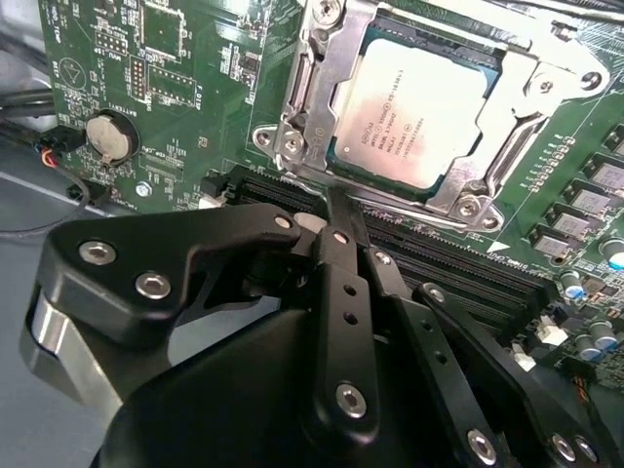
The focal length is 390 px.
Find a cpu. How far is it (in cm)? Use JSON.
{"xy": [416, 111], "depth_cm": 12.6}
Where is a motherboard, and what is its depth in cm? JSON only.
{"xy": [147, 69], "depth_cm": 15.0}
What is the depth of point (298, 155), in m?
0.149
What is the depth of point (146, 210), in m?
0.190
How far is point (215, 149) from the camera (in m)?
0.163
